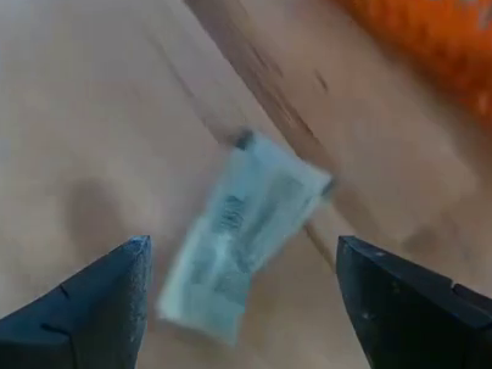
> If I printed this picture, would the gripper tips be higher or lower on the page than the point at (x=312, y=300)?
Higher
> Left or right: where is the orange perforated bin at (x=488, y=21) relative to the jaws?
Right
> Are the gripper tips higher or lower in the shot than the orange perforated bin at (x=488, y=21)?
Lower
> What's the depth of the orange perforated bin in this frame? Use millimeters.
120 mm
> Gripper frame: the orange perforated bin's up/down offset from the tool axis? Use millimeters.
60 mm up
